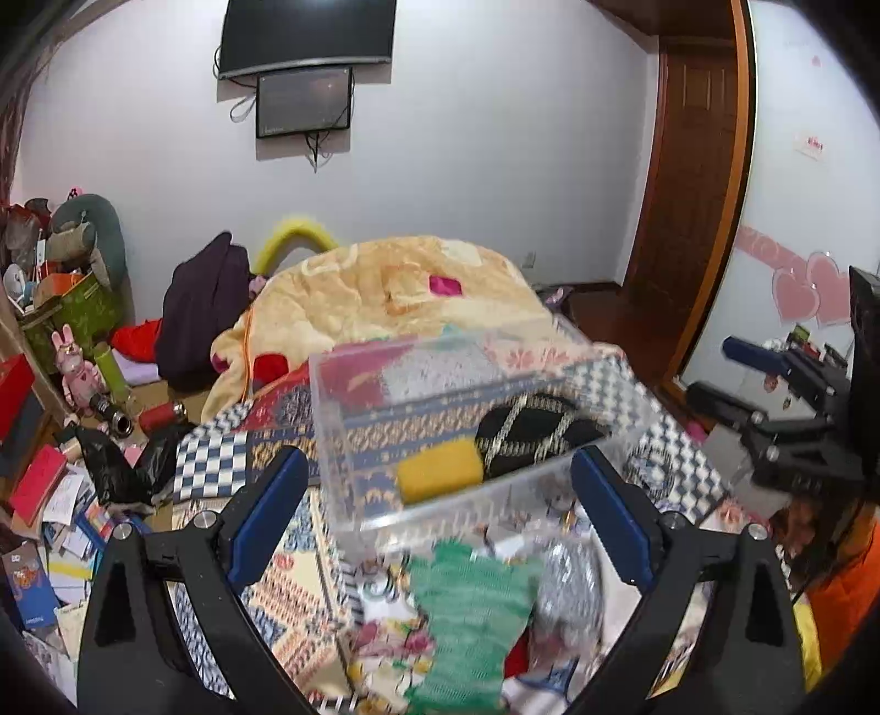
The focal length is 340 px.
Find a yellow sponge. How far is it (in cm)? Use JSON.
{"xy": [447, 467], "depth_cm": 23.8}
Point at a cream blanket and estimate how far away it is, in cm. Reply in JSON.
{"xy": [362, 291], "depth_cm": 76.7}
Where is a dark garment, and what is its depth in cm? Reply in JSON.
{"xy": [206, 298], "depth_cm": 66.1}
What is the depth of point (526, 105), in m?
1.348
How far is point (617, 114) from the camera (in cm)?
150.1
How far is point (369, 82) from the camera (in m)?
1.079
